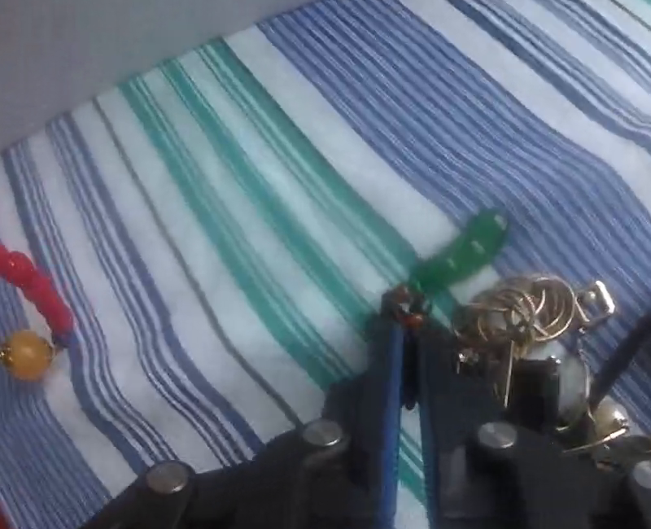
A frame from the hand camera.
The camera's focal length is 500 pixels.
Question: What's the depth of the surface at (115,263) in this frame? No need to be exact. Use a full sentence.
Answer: Seen from the camera, the surface at (115,263) lies at a depth of 0.17m.

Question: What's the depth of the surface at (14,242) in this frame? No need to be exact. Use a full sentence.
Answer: Seen from the camera, the surface at (14,242) lies at a depth of 0.18m.

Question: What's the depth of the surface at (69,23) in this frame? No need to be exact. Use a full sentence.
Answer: Seen from the camera, the surface at (69,23) lies at a depth of 0.16m.

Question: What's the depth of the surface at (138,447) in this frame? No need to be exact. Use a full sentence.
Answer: Seen from the camera, the surface at (138,447) lies at a depth of 0.15m.

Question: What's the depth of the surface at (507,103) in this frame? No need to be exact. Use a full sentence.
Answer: Seen from the camera, the surface at (507,103) lies at a depth of 0.15m.

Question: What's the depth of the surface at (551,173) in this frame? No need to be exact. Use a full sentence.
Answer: Seen from the camera, the surface at (551,173) lies at a depth of 0.14m.

